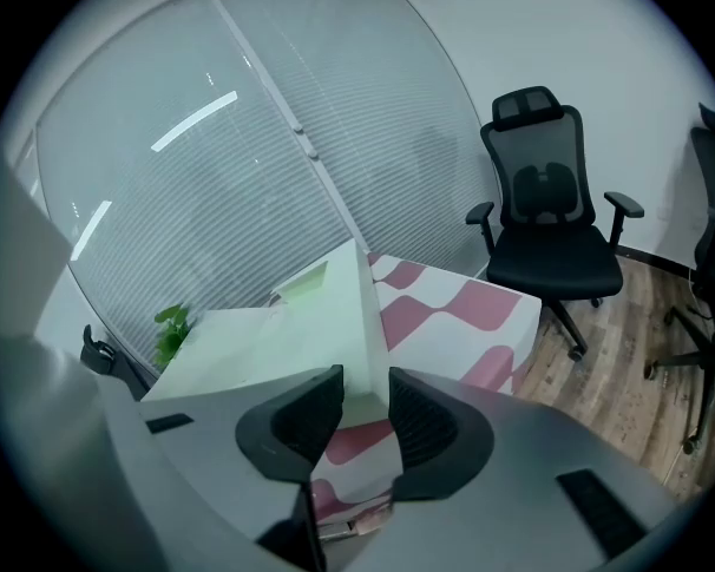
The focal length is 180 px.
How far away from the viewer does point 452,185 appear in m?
0.79

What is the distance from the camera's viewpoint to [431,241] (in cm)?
84.0

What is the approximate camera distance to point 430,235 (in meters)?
0.83

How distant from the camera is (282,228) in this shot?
23.17 inches

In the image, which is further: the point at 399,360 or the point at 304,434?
the point at 399,360

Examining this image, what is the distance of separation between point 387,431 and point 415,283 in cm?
18.9

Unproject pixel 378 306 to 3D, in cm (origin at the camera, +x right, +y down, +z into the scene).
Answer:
(3.0, 2.9, 25.4)

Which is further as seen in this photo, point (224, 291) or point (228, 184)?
point (224, 291)

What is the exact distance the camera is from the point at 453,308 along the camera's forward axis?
0.18 m

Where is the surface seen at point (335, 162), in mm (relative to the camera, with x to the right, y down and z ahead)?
(-83, -451, 566)

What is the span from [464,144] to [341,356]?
3.955ft

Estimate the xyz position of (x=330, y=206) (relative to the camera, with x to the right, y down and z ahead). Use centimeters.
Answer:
(-10.1, -29.5, 62.7)

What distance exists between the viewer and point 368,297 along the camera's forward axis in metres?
0.21

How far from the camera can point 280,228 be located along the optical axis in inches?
23.04

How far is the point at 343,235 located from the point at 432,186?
1.656 feet

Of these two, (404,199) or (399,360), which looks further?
(404,199)

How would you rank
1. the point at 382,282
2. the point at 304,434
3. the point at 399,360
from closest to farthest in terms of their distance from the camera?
the point at 304,434 → the point at 399,360 → the point at 382,282

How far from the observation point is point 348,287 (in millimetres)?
201

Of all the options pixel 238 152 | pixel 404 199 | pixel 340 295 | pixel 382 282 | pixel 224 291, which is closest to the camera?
pixel 340 295

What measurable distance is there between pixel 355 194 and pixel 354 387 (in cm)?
66.5

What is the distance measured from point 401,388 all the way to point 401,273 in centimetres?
22.7

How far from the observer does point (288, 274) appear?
64.3cm
